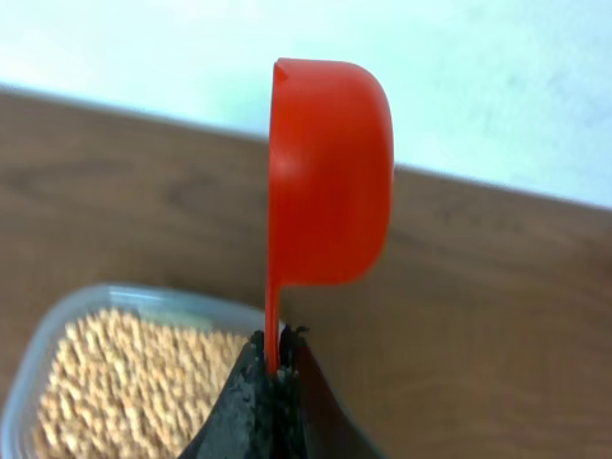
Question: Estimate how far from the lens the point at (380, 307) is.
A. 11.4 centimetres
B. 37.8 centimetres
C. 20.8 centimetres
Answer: B

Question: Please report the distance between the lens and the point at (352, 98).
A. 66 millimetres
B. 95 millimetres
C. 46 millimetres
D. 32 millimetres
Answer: B

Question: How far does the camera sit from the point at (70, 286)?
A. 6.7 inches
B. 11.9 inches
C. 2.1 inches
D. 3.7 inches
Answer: B

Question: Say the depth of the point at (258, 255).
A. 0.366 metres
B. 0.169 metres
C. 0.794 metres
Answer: A

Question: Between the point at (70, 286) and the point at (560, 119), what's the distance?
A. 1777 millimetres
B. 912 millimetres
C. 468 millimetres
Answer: C

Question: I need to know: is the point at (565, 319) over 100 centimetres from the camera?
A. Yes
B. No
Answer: B

